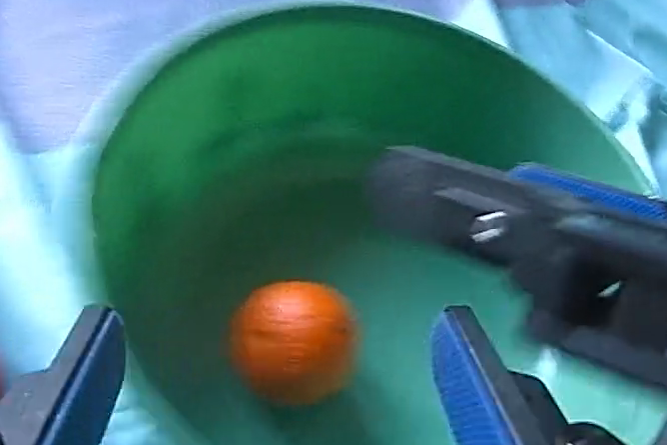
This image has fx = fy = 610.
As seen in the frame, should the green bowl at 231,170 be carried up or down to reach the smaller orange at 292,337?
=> down
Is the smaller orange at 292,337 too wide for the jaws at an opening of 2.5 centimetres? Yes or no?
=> yes
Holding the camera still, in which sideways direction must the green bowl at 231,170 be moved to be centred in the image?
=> right
